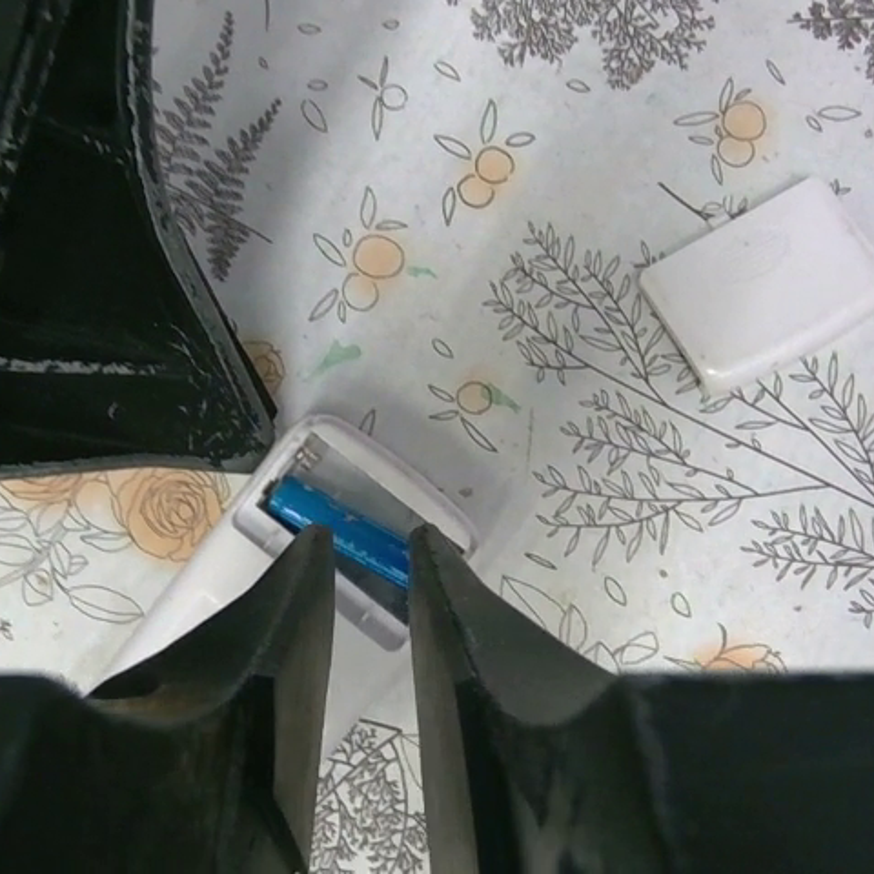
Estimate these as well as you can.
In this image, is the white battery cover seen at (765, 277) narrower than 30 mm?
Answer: no
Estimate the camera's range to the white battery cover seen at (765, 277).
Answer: about 7.2 in
